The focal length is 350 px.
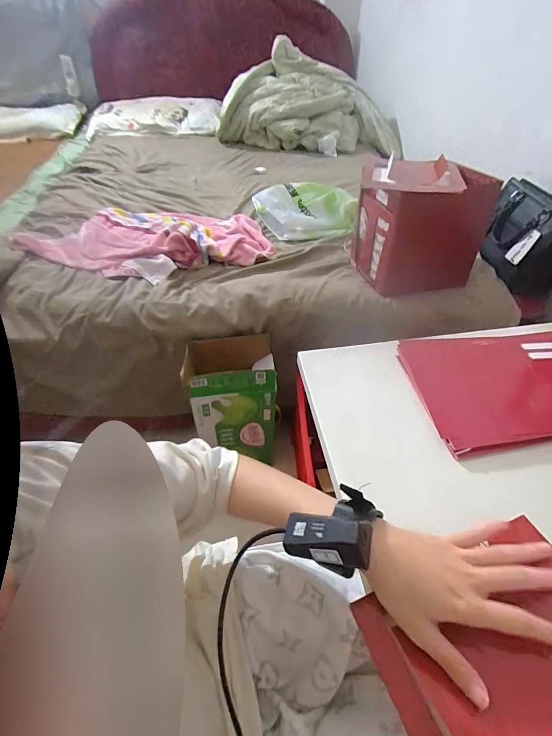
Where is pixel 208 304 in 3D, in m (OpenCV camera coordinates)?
(-0.155, -0.146, 0.804)

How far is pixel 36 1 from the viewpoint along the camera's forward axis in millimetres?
1628

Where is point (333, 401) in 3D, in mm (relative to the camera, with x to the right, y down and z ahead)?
(80, 46, 494)

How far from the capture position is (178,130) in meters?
1.799

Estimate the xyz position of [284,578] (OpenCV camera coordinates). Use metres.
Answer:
(0.010, 0.252, 0.430)

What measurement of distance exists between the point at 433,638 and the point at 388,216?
0.735m

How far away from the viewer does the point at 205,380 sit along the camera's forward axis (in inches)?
27.95

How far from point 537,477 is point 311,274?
2.080ft

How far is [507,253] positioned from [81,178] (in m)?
1.450

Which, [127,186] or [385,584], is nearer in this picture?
[385,584]

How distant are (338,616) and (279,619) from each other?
0.072 m

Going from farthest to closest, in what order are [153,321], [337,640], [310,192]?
1. [310,192]
2. [153,321]
3. [337,640]

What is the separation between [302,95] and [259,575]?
184.8 centimetres

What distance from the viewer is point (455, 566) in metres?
0.293

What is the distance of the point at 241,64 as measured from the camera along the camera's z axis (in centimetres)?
192.0

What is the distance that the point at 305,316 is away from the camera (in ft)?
2.614

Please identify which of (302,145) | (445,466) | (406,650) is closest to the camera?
(406,650)

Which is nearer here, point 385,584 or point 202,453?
point 385,584

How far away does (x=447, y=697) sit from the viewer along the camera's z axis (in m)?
0.266

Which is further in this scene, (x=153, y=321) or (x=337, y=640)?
(x=153, y=321)

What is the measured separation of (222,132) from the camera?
1762mm

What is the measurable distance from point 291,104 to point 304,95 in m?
0.079

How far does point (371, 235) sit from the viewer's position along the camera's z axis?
0.829 metres
